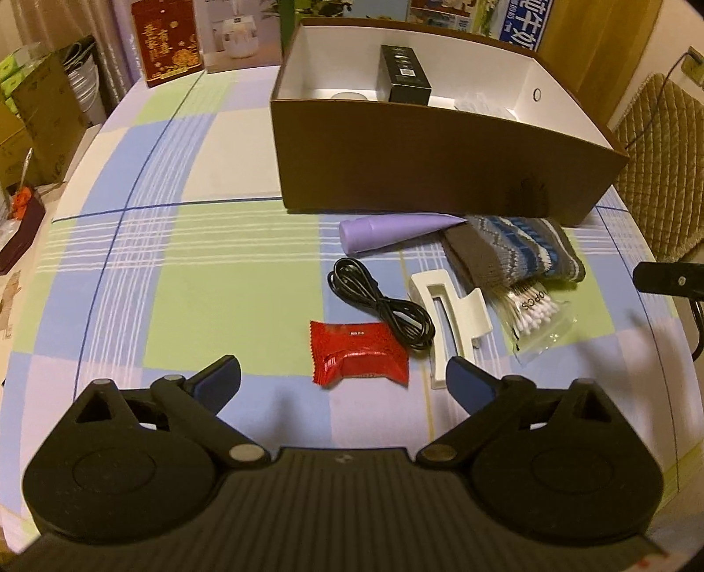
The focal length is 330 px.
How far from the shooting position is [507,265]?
228mm

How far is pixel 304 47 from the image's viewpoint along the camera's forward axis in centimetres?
35.9

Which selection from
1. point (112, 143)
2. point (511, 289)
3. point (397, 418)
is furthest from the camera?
point (112, 143)

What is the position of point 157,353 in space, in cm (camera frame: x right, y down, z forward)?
(-14.8, 5.9, 22.7)

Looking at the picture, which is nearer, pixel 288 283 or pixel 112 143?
pixel 288 283

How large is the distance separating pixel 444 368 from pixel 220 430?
17.2cm

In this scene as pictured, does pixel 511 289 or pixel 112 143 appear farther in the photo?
pixel 112 143

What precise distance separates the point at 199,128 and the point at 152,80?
215 mm

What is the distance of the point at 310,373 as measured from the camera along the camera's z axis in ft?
0.753

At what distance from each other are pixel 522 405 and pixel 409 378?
160 millimetres

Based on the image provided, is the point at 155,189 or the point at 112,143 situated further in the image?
the point at 112,143

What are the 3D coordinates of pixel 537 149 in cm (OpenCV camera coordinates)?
(16.5, -11.0, 22.7)

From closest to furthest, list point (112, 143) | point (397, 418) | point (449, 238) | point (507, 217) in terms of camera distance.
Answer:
point (397, 418)
point (449, 238)
point (507, 217)
point (112, 143)

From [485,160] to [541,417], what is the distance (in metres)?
0.227

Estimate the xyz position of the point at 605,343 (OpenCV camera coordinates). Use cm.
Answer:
(26.0, 6.4, 24.4)

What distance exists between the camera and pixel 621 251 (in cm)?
30.7

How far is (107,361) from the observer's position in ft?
0.712

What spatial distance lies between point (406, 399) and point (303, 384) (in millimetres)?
75

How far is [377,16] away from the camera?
403 millimetres

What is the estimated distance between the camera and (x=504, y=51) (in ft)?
1.124

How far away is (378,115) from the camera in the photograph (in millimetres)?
213

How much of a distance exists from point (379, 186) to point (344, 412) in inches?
7.33

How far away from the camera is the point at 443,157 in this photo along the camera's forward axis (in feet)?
0.804
